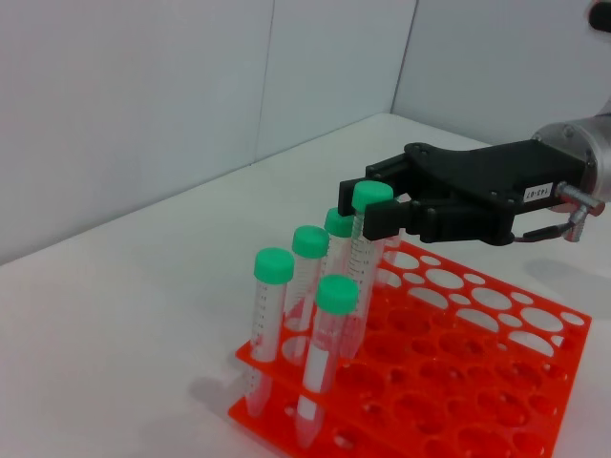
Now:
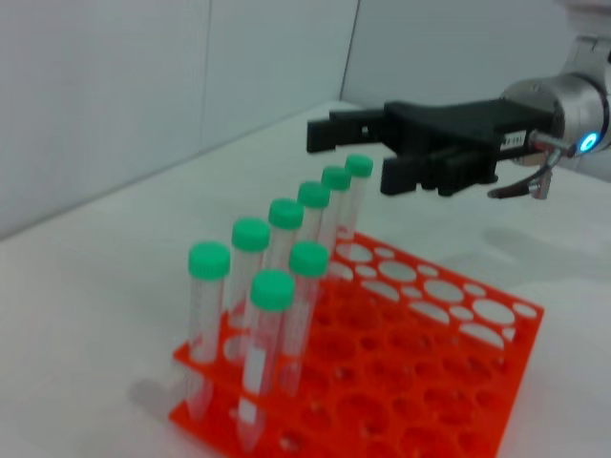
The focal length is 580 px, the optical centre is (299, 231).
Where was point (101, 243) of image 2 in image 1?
[164, 247]
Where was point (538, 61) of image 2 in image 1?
[595, 75]
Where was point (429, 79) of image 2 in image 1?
[481, 92]
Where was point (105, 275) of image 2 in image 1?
[168, 276]
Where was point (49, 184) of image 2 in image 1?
[117, 190]
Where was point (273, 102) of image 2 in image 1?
[326, 114]
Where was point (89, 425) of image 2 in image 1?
[155, 416]
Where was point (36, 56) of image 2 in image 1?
[112, 71]
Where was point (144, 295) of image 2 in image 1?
[204, 297]
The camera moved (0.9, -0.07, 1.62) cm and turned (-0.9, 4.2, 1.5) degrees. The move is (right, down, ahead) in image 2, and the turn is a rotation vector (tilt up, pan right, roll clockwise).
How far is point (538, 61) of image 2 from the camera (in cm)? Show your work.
Same point in image 1: (595, 75)
Lens distortion: small
With the camera's turn undone = (595, 75) rotated by (0.9, -4.2, -1.5) degrees = (540, 64)
Shift in y = 64 - 61 = 3 px, too small to triangulate
Depth by eye ~ 83.4 cm
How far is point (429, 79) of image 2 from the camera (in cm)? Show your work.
Same point in image 1: (481, 92)
Lens distortion: small
With the camera's turn undone = (481, 92) rotated by (0.9, -4.2, -1.5) degrees = (432, 81)
Shift in x = 432 - 429 = 3 px, too small to triangulate
Depth by eye ~ 91.3 cm
